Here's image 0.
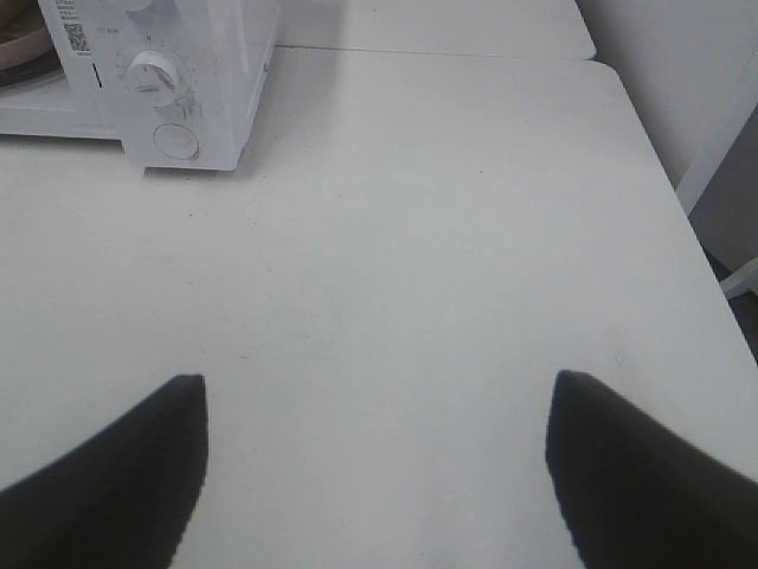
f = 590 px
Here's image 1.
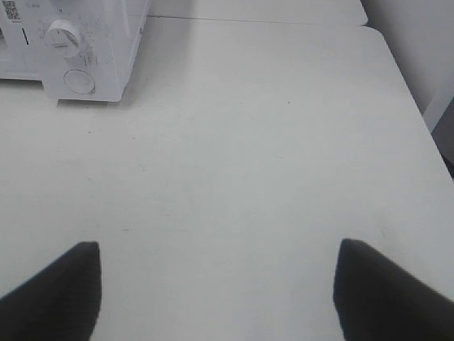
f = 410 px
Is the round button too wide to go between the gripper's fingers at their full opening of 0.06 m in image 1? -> No.
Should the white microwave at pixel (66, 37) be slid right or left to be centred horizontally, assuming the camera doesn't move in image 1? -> right
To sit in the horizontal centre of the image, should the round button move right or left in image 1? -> right
